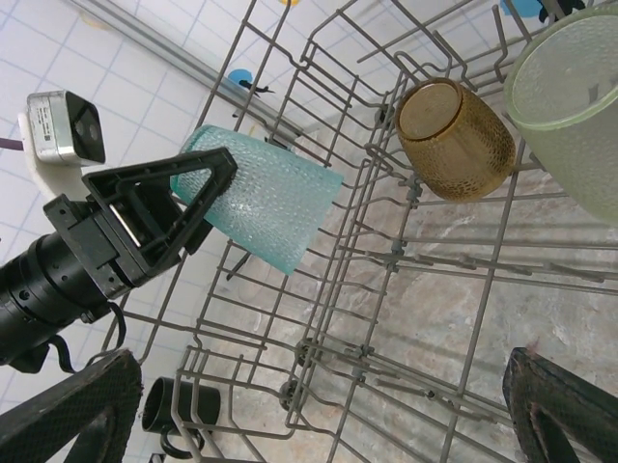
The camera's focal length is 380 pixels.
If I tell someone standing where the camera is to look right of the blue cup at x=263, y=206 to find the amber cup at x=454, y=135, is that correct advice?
yes
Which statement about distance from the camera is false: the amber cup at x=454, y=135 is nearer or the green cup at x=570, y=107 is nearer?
the amber cup is nearer
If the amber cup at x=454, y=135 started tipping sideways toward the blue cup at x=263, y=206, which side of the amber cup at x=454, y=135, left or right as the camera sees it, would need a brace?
left
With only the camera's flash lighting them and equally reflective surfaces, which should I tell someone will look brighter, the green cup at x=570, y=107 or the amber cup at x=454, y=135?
the green cup
